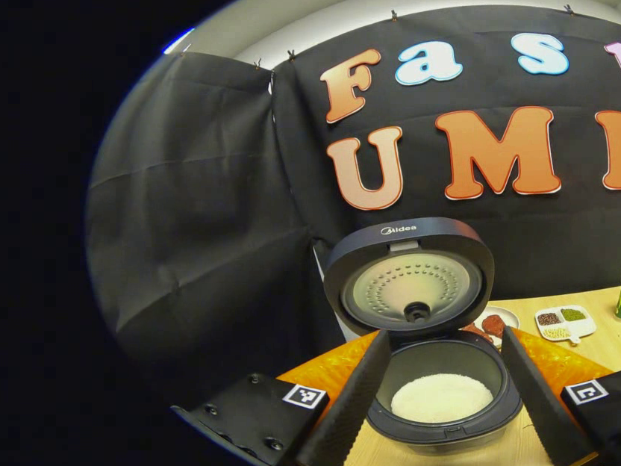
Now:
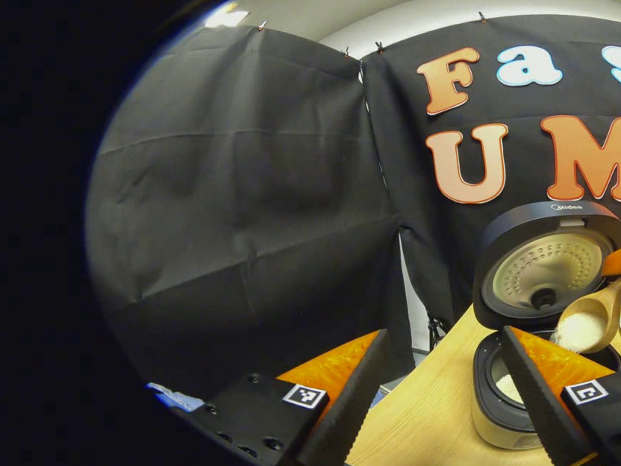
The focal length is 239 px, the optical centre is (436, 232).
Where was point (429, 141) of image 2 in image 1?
[330, 150]
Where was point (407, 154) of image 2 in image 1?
[312, 164]
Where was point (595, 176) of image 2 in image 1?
[494, 171]
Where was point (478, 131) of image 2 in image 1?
[373, 136]
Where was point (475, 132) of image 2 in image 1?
[371, 137]
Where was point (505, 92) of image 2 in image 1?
[402, 92]
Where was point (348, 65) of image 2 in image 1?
[258, 77]
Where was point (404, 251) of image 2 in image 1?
[320, 262]
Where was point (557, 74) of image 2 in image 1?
[457, 68]
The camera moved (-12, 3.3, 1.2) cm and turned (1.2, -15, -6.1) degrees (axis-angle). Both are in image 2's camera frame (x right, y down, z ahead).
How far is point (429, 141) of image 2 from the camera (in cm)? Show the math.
Match in image 1: (330, 150)
Lens distortion: too large to triangulate
Depth ≈ 85.7 cm
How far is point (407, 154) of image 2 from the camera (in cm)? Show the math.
Match in image 1: (312, 164)
Lens distortion: too large to triangulate
Depth ≈ 93.5 cm
